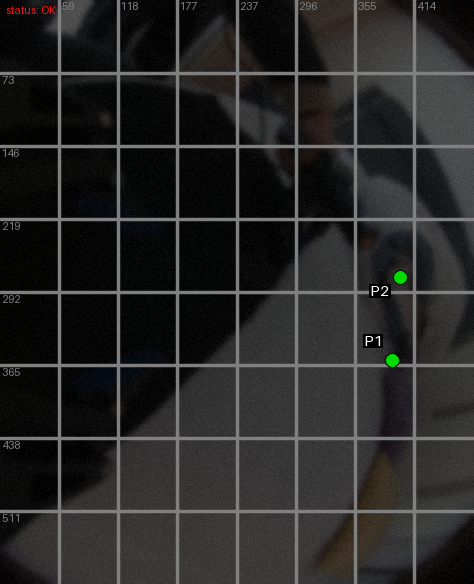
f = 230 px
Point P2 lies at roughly 43 centimetres from the camera.
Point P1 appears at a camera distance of 59 centimetres.
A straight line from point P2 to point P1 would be 36 centimetres long.
